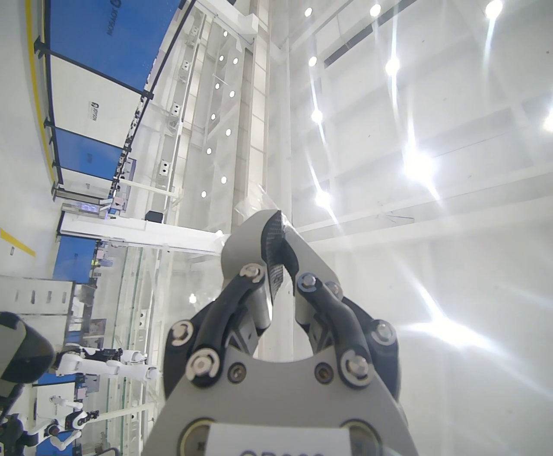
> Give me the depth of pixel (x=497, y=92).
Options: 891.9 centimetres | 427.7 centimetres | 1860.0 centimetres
427.7 centimetres
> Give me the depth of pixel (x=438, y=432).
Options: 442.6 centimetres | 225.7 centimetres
442.6 centimetres
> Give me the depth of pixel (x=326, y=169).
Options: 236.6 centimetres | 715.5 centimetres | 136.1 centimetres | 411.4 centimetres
715.5 centimetres
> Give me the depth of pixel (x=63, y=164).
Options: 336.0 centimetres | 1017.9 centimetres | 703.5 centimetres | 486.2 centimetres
336.0 centimetres
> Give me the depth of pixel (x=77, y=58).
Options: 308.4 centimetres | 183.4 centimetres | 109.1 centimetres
183.4 centimetres
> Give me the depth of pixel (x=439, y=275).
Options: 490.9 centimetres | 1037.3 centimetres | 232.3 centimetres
490.9 centimetres
